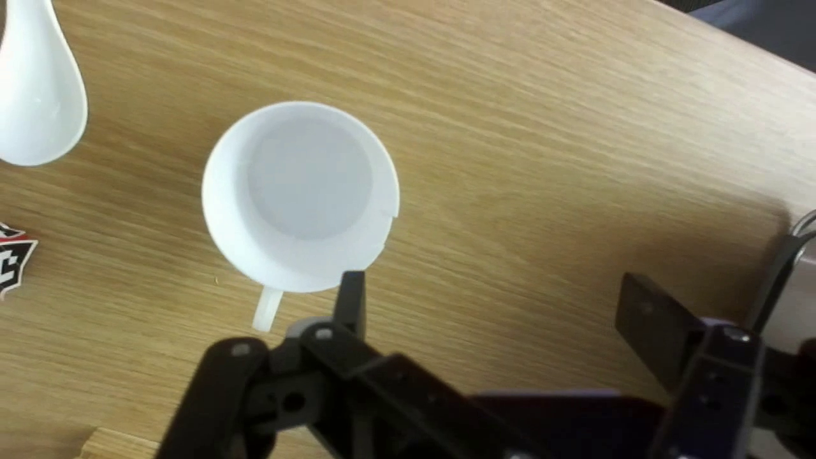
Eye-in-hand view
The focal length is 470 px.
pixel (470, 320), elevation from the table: 0.00 metres
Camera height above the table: 0.25 metres
